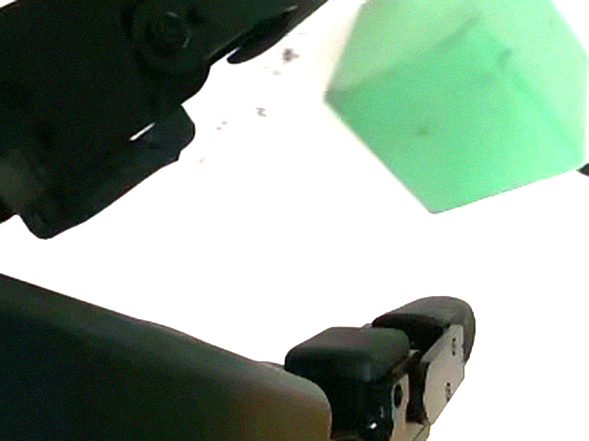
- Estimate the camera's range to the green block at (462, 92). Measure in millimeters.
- 168 mm
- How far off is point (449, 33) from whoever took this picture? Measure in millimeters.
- 160 mm
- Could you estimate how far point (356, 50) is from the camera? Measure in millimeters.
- 191 mm
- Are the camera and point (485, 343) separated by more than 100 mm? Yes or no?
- Yes
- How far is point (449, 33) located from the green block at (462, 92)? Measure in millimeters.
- 15 mm
